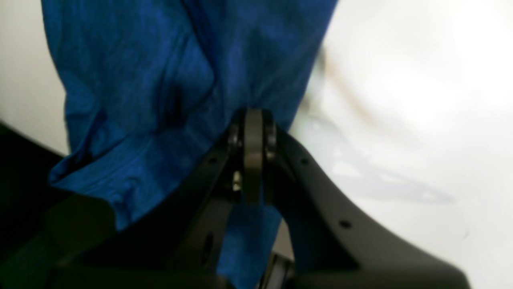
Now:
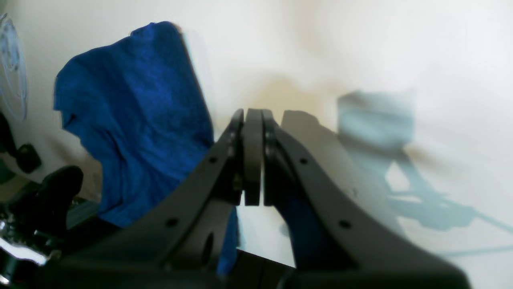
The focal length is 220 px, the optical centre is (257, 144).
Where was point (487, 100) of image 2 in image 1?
out of view
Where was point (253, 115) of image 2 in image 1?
moved
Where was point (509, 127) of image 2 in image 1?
out of view
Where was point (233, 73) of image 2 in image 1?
[383, 38]
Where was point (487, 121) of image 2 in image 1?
out of view
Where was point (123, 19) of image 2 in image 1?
out of view
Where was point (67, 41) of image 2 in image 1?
out of view
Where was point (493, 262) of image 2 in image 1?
out of view
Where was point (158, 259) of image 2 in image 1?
on the gripper
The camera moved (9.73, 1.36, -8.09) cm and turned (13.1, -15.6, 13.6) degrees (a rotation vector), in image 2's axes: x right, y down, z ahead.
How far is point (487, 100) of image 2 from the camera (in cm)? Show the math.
In image 1: out of view, so can't triangulate
Depth by eye ≈ 11.3 cm
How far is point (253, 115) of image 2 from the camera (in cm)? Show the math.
In image 1: it moved, so can't triangulate
Depth by eye ≈ 11.4 cm
